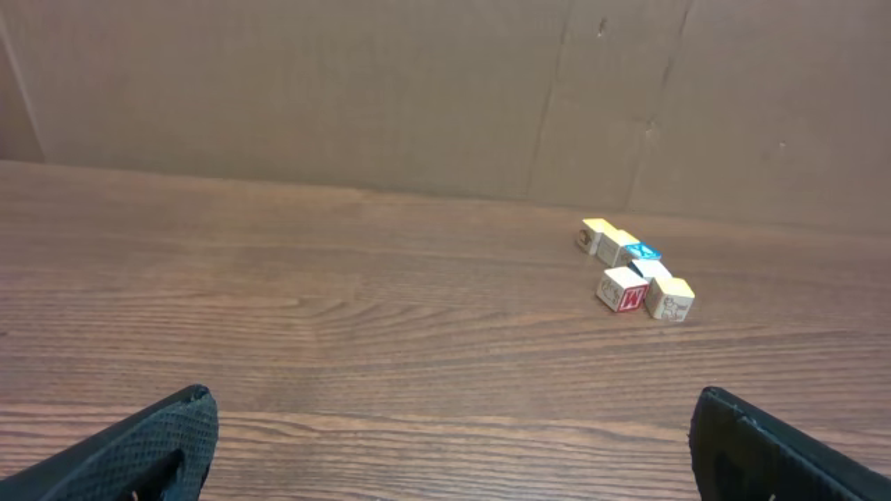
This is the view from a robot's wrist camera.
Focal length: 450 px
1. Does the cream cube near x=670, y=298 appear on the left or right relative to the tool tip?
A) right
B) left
A
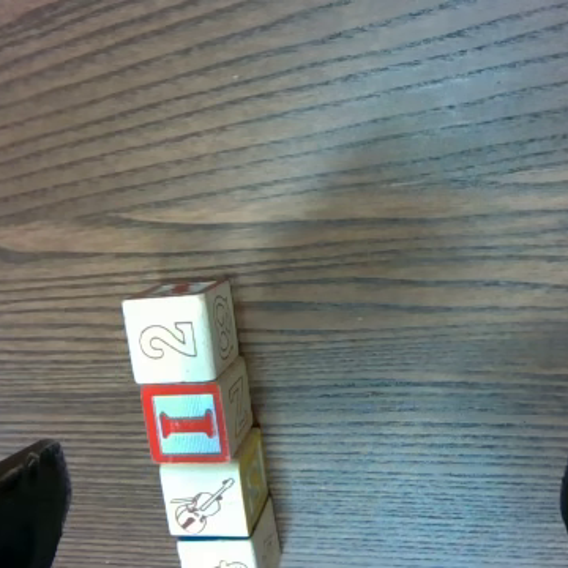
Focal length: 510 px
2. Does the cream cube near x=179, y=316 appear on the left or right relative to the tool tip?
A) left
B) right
A
